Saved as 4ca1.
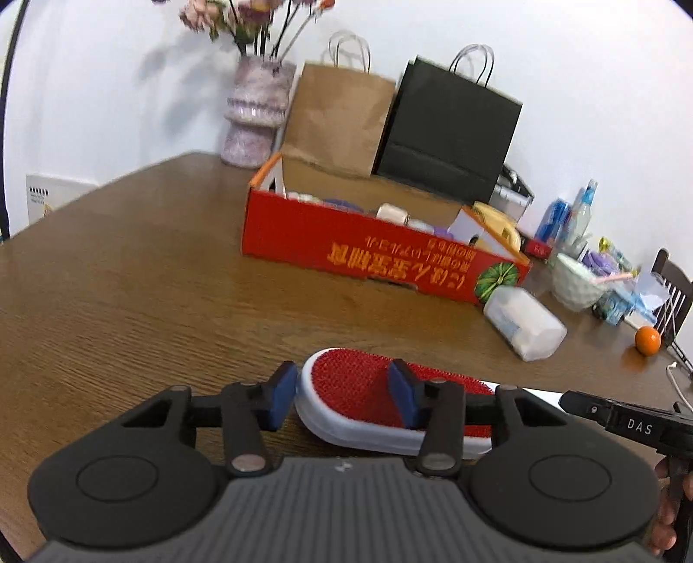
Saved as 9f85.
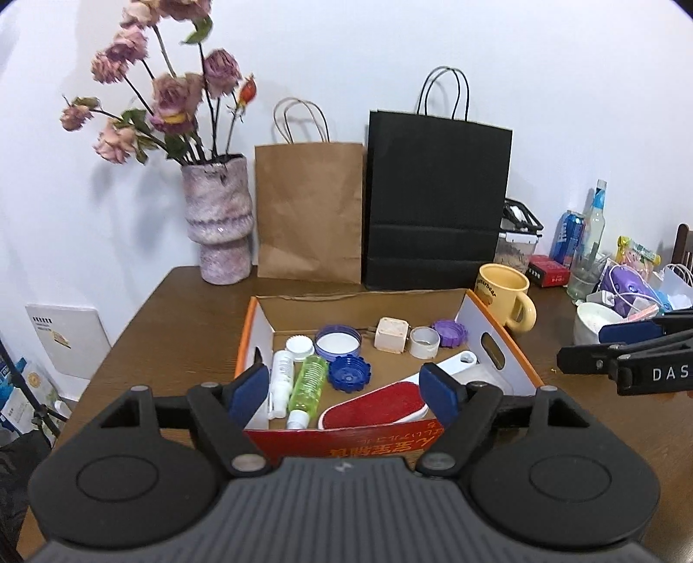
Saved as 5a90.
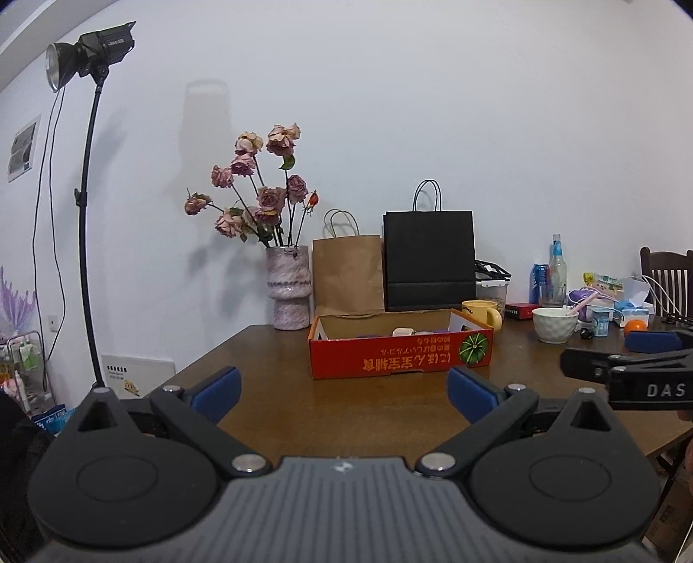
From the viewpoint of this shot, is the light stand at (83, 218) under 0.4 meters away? No.
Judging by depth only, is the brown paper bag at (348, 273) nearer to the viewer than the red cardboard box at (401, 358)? No.
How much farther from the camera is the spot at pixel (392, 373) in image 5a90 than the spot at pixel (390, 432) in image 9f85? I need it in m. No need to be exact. 0.26 meters.
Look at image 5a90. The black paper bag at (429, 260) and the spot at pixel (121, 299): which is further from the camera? The spot at pixel (121, 299).
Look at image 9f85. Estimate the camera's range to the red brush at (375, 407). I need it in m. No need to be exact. Roughly 0.33 meters.
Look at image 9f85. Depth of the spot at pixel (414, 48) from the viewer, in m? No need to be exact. Roughly 0.49 meters.
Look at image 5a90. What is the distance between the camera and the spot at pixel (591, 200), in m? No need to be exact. Roughly 0.91 meters.
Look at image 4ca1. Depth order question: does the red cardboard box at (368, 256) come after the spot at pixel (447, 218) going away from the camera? No.
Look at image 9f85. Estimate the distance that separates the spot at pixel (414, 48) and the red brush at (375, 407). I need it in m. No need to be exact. Roughly 0.62 meters.
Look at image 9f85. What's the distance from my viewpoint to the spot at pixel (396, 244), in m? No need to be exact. Roughly 0.58 meters.
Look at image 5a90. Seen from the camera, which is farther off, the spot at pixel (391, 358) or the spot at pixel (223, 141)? The spot at pixel (223, 141).
